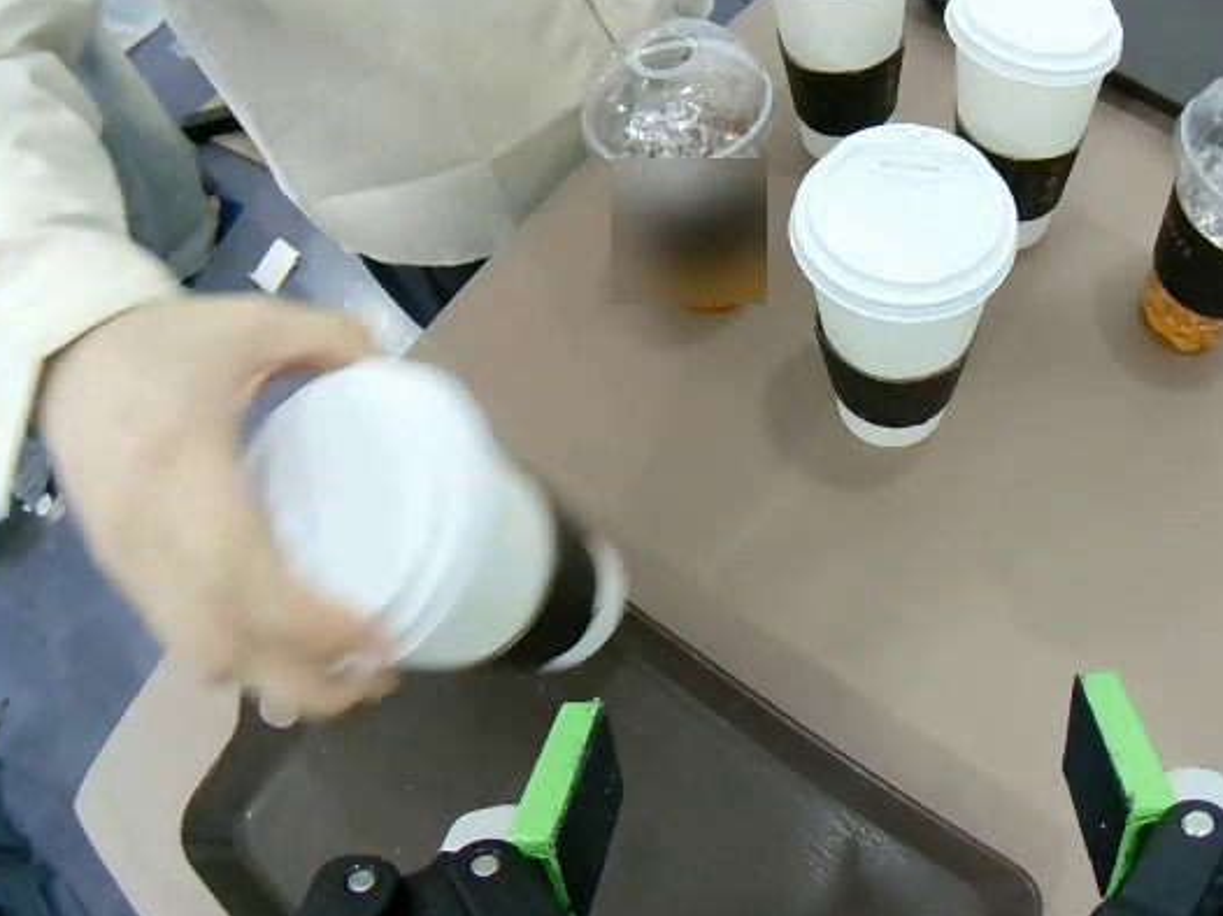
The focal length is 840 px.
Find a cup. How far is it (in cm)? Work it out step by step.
Location: (905, 215)
Edge pixels: (816, 307), (1015, 251)
Span in the image = sqrt((1015 - 816)^2 + (307 - 251)^2) = 207 px
Physical span: about 8.3 cm
Distance = focal length * physical span / span in the image = 840 * 8.3 / 207 = 33.7 cm
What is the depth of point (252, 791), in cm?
41.6
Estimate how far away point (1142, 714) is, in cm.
37.4
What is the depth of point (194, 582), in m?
0.192
